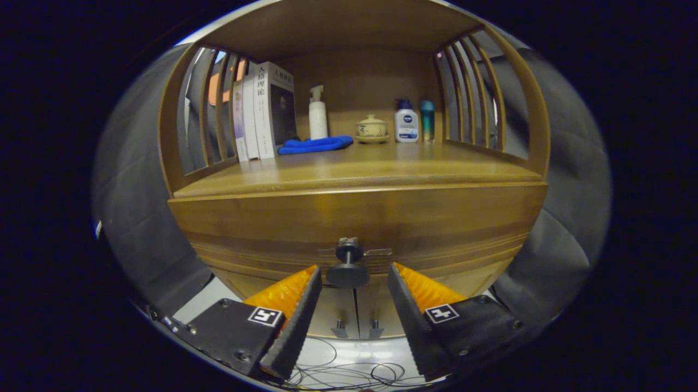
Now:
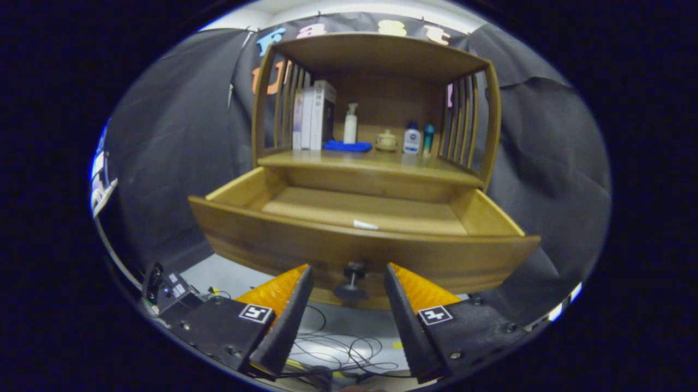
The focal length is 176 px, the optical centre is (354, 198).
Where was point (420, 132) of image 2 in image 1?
[416, 112]
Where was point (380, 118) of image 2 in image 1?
[358, 101]
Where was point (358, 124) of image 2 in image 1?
[328, 113]
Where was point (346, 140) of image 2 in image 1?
[313, 136]
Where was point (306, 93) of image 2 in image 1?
[245, 82]
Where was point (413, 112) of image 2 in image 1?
[401, 89]
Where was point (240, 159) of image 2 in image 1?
hidden
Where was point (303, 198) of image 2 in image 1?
hidden
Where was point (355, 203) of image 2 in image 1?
hidden
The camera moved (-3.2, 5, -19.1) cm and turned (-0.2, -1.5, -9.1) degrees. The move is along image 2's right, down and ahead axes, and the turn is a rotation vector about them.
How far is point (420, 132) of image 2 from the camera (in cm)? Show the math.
Same point in image 1: (416, 112)
Lens distortion: too large to triangulate
Depth by eye ≈ 58.9 cm
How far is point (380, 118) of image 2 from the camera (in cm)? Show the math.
Same point in image 1: (358, 101)
Lens distortion: too large to triangulate
Depth by eye ≈ 59.0 cm
